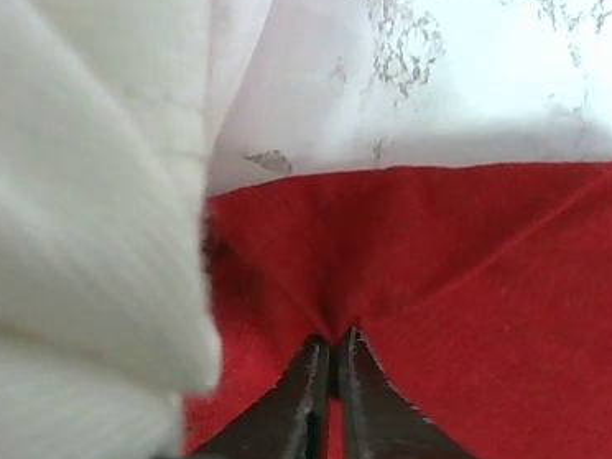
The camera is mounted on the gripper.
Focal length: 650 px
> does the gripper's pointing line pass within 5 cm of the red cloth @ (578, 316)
no
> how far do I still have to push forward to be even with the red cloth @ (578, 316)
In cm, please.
1.5 cm.
